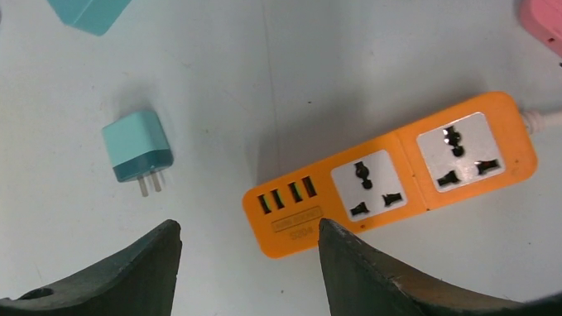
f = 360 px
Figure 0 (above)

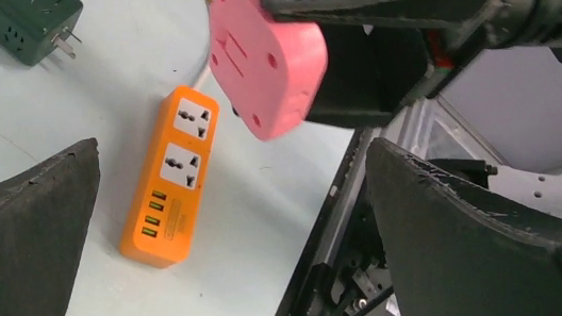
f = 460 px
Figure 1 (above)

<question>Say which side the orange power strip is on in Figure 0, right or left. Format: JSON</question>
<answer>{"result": "right"}</answer>
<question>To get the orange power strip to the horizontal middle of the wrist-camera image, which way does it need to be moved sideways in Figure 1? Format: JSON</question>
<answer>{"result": "right"}</answer>
